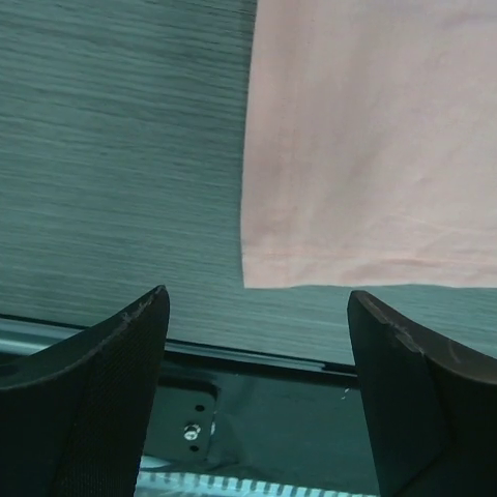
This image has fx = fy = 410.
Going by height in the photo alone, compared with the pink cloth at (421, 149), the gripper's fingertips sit lower.
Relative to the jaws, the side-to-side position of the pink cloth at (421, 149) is 7.9 centimetres right.
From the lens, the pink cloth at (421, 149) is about 20.1 centimetres away.
